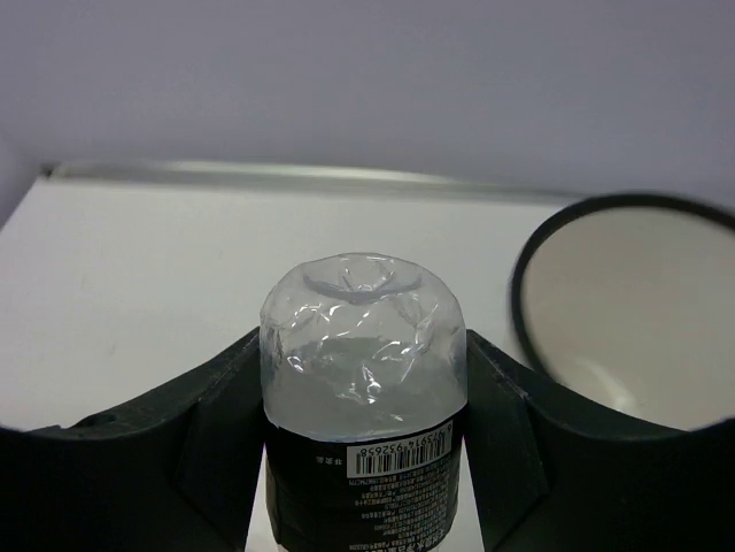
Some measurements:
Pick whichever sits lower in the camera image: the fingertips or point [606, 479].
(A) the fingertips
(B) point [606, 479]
(B) point [606, 479]

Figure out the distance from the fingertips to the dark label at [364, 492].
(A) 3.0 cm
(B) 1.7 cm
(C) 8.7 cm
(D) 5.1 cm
(D) 5.1 cm

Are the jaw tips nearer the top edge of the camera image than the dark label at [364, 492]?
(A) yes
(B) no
(A) yes

